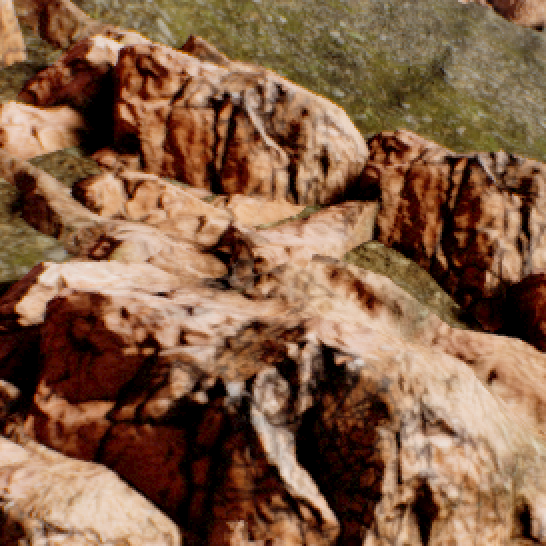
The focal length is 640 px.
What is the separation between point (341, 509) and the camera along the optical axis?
18835 mm

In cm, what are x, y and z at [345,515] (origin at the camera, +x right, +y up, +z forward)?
(222, -730, 1867)

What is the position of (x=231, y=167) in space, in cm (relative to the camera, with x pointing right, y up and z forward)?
(-236, 664, 4238)

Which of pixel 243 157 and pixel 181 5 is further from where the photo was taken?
pixel 181 5

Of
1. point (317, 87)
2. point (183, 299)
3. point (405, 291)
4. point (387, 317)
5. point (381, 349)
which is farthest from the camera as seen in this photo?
point (317, 87)

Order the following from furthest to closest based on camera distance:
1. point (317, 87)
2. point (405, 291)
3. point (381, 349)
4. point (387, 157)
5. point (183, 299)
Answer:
point (317, 87), point (387, 157), point (405, 291), point (183, 299), point (381, 349)

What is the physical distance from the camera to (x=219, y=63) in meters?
55.1

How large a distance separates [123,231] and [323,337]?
16.2 m

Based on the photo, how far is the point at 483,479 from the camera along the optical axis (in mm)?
20287

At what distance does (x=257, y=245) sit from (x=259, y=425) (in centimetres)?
1536

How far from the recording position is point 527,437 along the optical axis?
23336mm

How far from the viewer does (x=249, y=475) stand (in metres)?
19.1

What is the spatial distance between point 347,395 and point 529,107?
200 feet

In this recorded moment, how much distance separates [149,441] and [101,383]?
10.3 feet

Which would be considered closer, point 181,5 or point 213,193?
point 213,193

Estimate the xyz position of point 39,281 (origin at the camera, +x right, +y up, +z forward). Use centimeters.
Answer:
(-935, -44, 2812)

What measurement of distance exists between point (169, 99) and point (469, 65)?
4389 centimetres

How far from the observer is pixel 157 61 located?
4452 cm

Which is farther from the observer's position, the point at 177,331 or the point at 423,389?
the point at 177,331

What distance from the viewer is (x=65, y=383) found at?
907 inches

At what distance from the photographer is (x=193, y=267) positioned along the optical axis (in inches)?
1329

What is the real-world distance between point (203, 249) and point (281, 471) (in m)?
18.5

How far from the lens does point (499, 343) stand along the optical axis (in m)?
32.1
